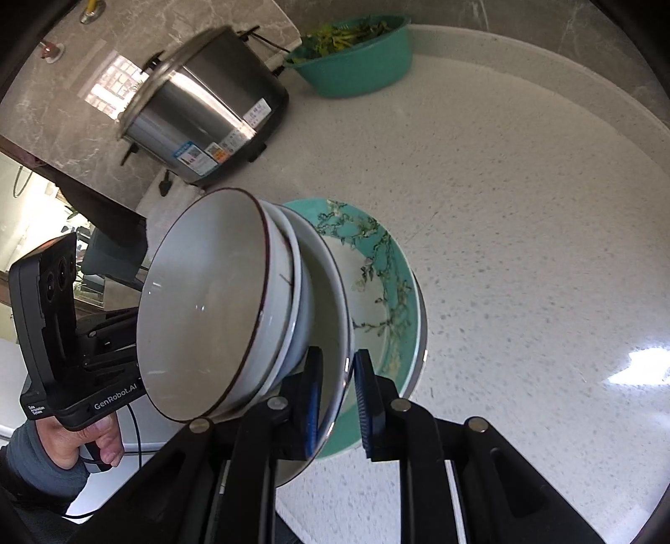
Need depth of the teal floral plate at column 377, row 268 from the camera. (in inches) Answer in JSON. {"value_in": 6.8}
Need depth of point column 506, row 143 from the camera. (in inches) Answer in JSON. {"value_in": 7.1}
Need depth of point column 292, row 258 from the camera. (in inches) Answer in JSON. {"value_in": 4.4}
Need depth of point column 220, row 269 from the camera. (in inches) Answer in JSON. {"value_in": 5.9}
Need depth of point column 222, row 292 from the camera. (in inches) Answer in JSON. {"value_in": 6.0}
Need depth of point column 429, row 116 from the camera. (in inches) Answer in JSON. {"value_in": 9.2}
